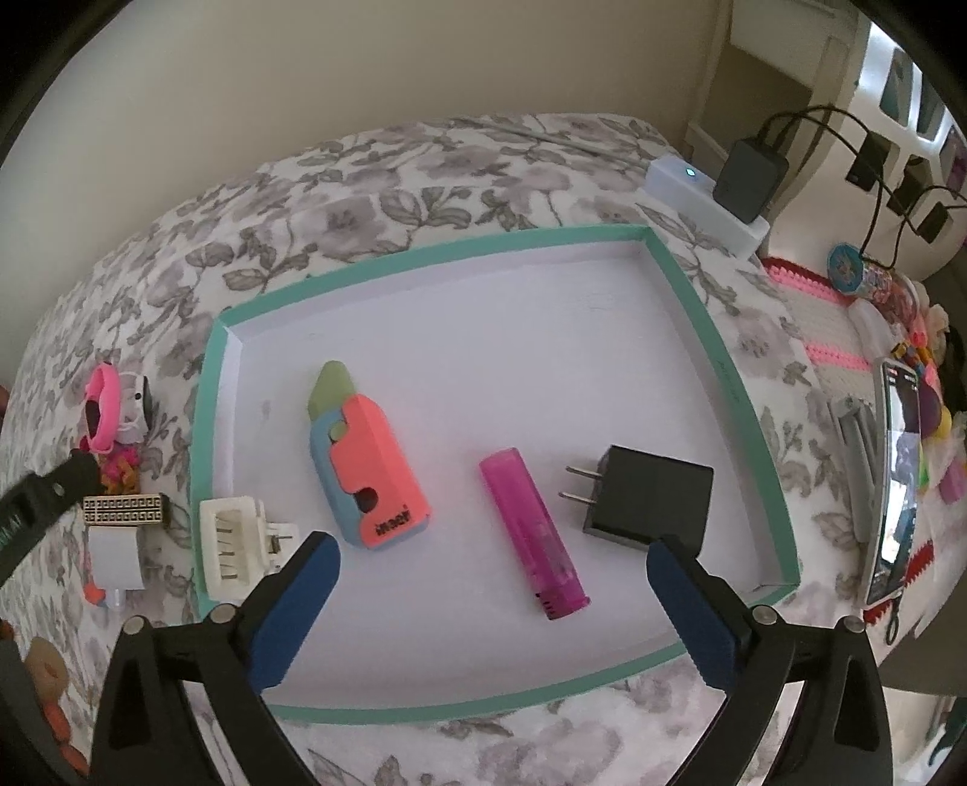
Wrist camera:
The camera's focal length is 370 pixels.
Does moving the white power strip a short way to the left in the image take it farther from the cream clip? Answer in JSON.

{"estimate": "no"}

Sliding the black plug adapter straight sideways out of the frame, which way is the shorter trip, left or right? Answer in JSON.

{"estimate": "right"}

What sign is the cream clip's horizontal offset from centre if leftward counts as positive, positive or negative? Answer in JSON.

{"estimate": "positive"}

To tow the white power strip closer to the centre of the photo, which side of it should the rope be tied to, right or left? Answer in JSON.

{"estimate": "left"}

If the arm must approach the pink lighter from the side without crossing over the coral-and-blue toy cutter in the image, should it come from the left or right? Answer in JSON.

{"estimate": "right"}

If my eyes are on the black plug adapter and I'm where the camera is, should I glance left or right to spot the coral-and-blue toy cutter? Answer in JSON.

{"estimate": "left"}

